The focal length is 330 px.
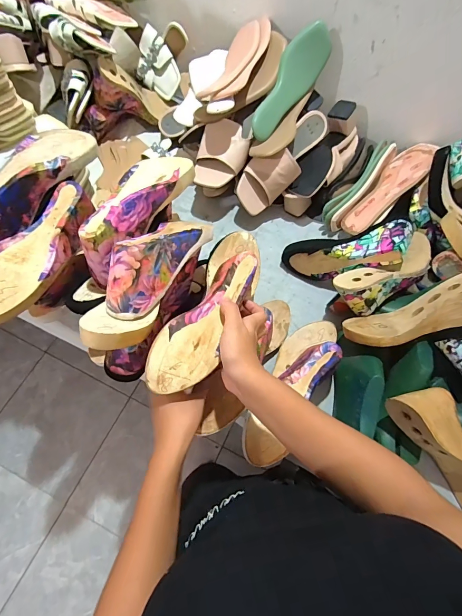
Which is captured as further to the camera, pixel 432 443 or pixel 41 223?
pixel 432 443

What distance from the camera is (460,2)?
1.766 feet

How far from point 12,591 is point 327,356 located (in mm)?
1321

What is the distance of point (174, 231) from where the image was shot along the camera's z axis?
46.5cm

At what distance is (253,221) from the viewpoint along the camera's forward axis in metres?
0.737

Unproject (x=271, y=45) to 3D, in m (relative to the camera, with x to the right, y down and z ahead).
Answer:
(0.080, -0.517, 0.648)

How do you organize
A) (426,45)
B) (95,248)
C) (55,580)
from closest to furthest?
(95,248), (426,45), (55,580)

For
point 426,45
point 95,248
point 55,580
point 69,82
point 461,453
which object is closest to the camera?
point 95,248

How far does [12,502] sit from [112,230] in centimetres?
123.5

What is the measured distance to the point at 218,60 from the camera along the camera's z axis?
713mm

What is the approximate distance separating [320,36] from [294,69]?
0.071m

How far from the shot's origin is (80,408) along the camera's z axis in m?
1.264

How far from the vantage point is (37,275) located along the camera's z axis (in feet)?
1.336

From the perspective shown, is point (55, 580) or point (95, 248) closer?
point (95, 248)

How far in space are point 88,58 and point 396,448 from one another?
95.4cm

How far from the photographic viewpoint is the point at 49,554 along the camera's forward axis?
1088mm

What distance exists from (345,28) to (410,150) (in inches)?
10.67

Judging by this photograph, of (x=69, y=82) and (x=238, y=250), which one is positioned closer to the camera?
(x=238, y=250)

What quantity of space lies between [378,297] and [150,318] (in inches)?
15.36

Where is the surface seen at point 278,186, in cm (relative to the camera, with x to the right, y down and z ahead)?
(9.6, -24.7, 67.0)

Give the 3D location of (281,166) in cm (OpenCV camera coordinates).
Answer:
(9.7, -27.4, 63.7)

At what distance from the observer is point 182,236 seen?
0.458m

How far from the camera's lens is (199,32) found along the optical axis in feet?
2.486
